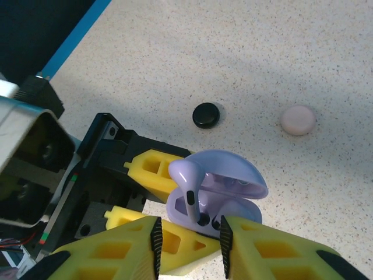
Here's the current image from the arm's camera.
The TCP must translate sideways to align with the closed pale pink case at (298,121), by 16.8 cm to the right.
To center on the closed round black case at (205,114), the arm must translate right.
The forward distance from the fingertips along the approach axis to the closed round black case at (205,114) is 31.3 cm.
